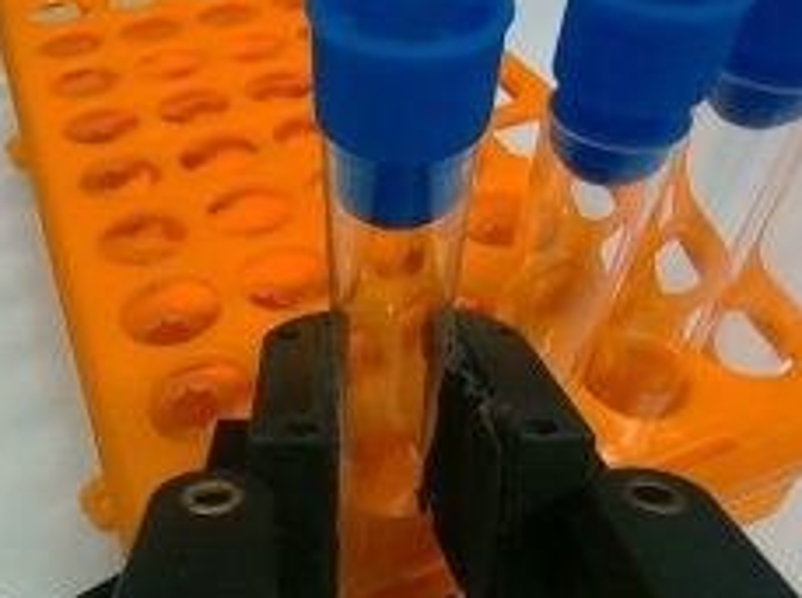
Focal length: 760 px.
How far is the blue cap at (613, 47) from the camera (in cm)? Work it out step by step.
Real size ~ 1.5 cm
Edge pixels: (564, 24), (706, 91)
Apparent size = sqrt((706 - 564)**2 + (91 - 24)**2) = 157 px
Distance = focal length * real size / apparent size = 760 * 1.5 / 157 = 7.3 cm
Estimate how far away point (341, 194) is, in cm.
6.1
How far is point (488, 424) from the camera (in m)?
0.076
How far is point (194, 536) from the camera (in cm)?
6.5
